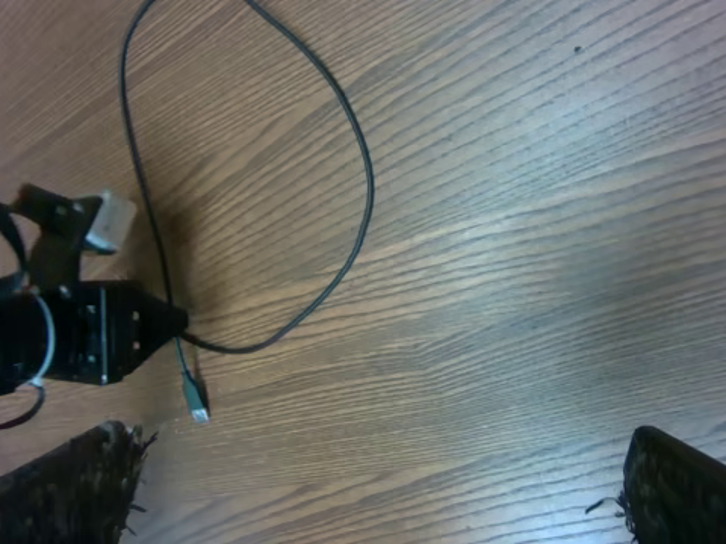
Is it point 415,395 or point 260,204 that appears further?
point 260,204

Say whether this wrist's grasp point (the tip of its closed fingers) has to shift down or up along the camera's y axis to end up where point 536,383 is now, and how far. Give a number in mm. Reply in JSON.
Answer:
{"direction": "down", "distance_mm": 40}

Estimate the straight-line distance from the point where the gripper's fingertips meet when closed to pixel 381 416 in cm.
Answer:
28.8

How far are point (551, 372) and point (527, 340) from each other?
26 millimetres

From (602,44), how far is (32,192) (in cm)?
37.8

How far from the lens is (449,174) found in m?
0.325

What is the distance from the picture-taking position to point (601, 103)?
11.06 inches

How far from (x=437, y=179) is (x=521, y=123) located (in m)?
0.063

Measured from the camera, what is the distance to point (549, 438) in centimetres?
32.2

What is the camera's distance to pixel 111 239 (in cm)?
34.8

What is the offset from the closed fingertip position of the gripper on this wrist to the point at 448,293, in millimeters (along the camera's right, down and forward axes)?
(55, -19, 242)

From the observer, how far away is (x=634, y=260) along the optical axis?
28.6 centimetres

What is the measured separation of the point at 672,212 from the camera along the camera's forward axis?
27.4 cm

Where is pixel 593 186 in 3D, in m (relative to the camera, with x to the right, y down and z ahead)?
(0.140, -0.052, 0.289)

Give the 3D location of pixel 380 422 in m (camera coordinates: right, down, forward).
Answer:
(0.014, 0.115, 0.374)

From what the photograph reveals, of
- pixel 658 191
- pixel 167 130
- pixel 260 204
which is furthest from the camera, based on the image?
pixel 167 130

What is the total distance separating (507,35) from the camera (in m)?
0.297

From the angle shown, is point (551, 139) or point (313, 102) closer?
point (551, 139)

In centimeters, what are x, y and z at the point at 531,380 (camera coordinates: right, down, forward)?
(11.3, 7.2, 32.2)

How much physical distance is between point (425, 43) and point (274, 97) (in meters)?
0.121

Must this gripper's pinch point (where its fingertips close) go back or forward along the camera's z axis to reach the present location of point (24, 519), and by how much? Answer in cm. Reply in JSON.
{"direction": "back", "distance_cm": 2.7}

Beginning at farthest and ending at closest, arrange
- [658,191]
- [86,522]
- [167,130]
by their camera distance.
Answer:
1. [167,130]
2. [658,191]
3. [86,522]

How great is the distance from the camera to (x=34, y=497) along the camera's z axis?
6.9 cm

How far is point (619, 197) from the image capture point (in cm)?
28.4

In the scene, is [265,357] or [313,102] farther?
[265,357]

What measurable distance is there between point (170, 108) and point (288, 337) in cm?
21.4

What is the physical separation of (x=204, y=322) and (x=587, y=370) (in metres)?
0.307
